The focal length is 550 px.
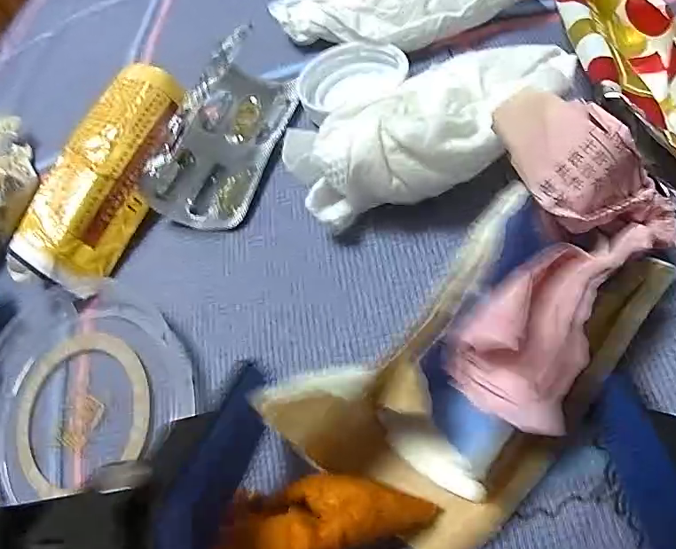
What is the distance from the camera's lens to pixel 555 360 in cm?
9.0

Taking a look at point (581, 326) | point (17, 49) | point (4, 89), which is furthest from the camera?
point (17, 49)

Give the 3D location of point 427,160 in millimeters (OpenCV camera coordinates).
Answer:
(22, -28, 133)

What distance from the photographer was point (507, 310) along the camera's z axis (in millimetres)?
97

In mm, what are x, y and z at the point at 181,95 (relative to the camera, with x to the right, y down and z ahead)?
(-59, -64, 187)

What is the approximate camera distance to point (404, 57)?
0.181m

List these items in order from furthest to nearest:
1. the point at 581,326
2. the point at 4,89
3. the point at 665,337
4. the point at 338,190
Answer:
1. the point at 4,89
2. the point at 338,190
3. the point at 665,337
4. the point at 581,326

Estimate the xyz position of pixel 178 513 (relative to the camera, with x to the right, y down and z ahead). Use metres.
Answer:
(-0.026, 0.037, 0.078)

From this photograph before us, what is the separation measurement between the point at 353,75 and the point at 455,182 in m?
0.072

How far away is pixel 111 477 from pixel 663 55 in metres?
0.187

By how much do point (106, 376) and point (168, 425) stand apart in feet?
0.099

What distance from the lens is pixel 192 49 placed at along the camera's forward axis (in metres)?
0.246

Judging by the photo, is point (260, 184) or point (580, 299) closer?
point (580, 299)

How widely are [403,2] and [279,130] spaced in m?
0.067

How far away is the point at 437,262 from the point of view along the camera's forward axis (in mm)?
145

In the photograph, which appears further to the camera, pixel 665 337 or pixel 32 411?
pixel 32 411

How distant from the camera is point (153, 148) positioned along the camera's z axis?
7.18 inches

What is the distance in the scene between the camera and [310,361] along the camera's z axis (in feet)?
0.461

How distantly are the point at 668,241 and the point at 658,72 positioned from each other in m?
0.079

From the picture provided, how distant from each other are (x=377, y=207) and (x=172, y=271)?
6.8 centimetres

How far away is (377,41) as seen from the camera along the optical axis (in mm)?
187

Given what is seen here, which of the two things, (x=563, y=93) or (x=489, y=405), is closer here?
(x=489, y=405)

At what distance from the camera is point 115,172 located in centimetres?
17.4
